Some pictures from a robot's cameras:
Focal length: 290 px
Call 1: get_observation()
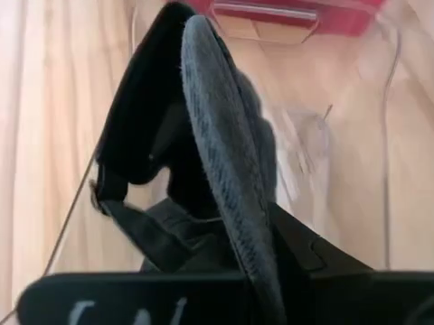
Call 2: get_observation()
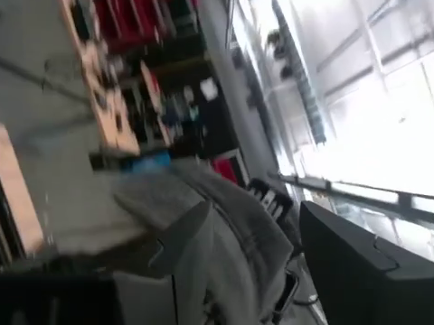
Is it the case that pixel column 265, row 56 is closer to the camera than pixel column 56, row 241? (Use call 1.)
nope
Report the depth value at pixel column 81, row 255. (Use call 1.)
roughly 9.4 in
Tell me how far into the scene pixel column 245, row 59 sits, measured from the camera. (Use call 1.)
roughly 12.3 in
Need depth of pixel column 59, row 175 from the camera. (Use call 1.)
roughly 10.6 in
